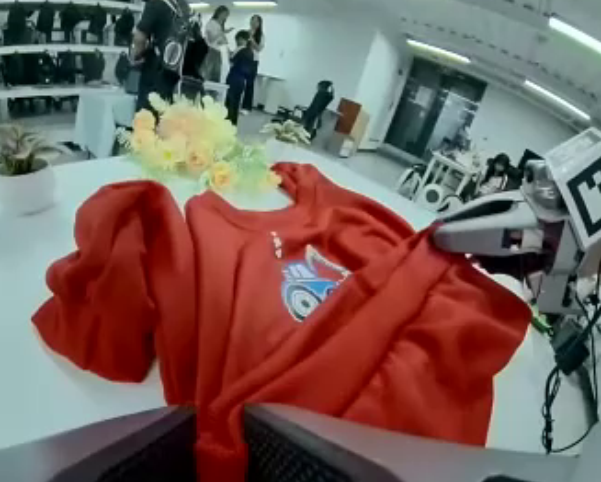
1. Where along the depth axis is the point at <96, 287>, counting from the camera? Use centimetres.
11.9 cm or so.
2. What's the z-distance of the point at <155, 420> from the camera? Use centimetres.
Roughly 7.2 cm.
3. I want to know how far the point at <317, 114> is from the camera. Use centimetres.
I'd estimate 371.3 cm.
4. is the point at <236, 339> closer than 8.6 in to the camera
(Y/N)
Y
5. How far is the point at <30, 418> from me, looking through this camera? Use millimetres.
I'd estimate 76 mm.
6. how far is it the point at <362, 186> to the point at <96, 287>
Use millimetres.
Looks like 576 mm.
